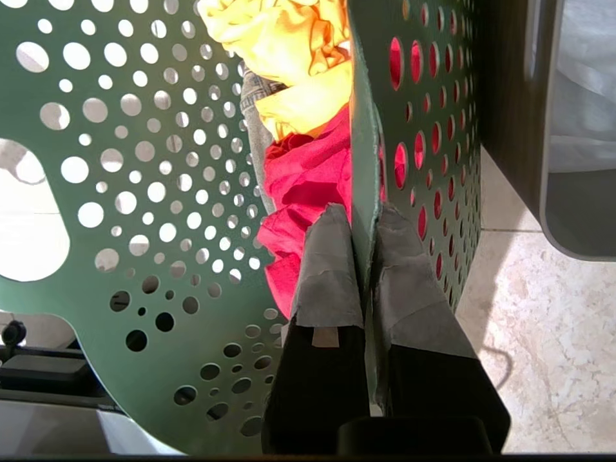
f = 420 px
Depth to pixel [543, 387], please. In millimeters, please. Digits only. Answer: 539
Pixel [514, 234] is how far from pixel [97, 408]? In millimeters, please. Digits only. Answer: 482
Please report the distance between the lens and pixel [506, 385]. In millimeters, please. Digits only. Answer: 548
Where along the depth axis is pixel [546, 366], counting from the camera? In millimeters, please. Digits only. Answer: 529
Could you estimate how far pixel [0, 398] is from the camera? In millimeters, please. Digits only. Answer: 418
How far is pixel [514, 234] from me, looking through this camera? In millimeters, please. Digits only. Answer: 480
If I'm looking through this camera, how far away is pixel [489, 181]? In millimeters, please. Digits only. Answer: 465
